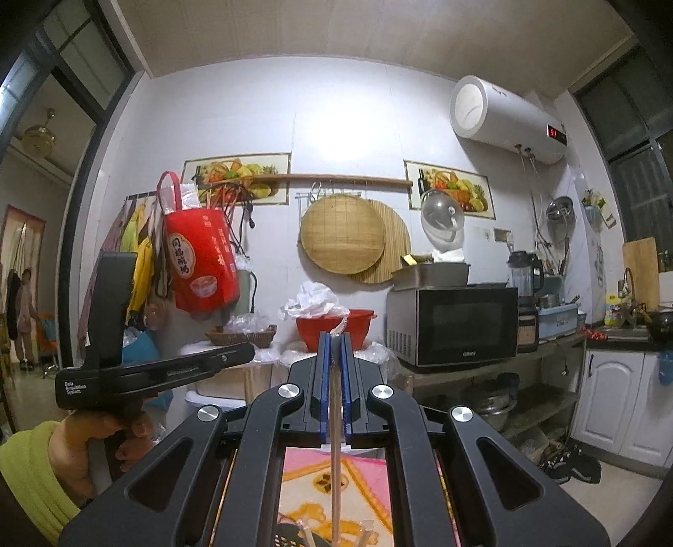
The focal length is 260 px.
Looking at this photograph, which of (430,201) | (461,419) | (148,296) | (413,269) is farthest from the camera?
(430,201)

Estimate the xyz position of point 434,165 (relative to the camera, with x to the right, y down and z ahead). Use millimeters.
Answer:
(563, -624, 1278)

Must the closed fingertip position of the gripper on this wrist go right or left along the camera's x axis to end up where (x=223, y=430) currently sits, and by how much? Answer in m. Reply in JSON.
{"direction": "left", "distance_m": 0.035}

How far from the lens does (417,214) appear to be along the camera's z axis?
1228mm

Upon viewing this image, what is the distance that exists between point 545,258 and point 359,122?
4.852 feet

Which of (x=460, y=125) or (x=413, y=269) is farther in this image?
(x=460, y=125)

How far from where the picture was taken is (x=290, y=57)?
1291 mm

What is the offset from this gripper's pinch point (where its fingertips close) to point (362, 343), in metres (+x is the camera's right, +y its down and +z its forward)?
(0.098, 0.197, 0.746)

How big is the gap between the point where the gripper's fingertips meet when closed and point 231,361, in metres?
0.121

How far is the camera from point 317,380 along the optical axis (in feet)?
0.290

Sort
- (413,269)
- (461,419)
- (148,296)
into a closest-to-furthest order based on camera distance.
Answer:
(461,419)
(413,269)
(148,296)

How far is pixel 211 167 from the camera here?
3.722ft

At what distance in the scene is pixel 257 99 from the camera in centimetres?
121.1

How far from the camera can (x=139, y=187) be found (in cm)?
108.7

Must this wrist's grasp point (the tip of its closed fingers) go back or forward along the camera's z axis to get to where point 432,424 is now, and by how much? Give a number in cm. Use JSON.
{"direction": "back", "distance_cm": 6.1}

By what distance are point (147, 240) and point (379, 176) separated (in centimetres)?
119.4

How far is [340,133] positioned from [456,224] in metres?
0.762

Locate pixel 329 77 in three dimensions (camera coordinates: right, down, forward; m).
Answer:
(-0.030, -1.269, 1.284)

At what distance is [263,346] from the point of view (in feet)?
2.718

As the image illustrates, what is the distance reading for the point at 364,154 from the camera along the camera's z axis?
1.230 meters

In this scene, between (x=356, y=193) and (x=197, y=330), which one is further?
(x=356, y=193)

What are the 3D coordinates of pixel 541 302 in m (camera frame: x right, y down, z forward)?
(1.058, 0.132, 0.998)

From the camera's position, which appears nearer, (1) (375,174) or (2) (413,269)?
(2) (413,269)

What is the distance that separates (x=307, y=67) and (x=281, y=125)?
0.580 m

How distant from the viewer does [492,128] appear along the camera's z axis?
1.060 meters

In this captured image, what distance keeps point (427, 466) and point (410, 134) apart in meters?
1.567

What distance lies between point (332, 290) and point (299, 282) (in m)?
0.150
